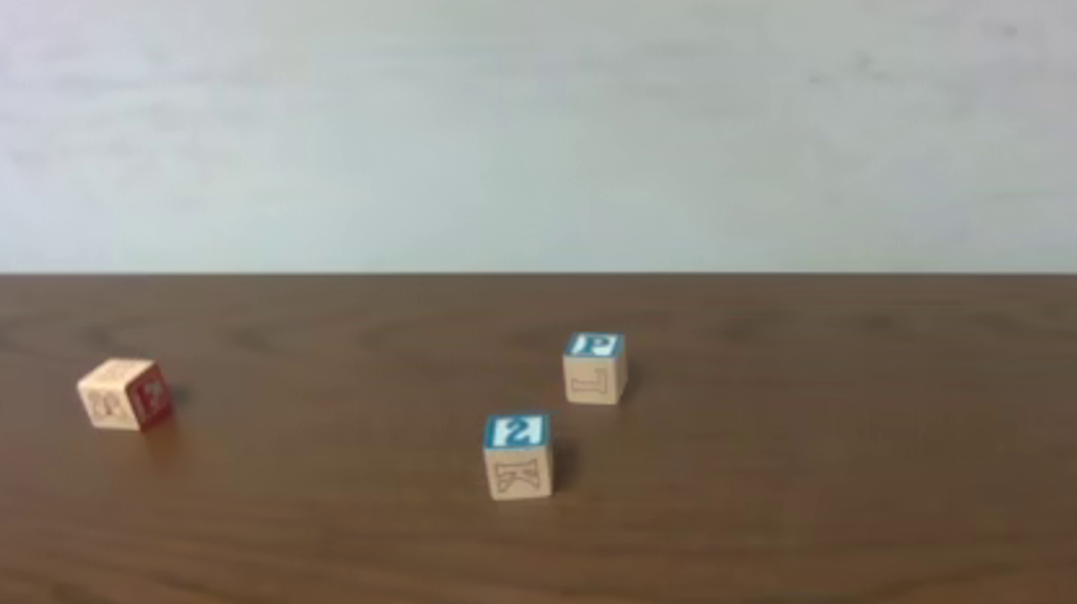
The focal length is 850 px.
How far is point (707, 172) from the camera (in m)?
0.62
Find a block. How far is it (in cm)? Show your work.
Position in the image: (520, 434)
Edge pixels: (519, 416), (519, 499)
Apparent span = 499 - 416 = 83 px
True span ≈ 4.0 cm
Distance = focal length * true span / apparent span = 850 * 4.0 / 83 = 41.0 cm
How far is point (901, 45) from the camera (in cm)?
56.0
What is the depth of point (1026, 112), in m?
0.57
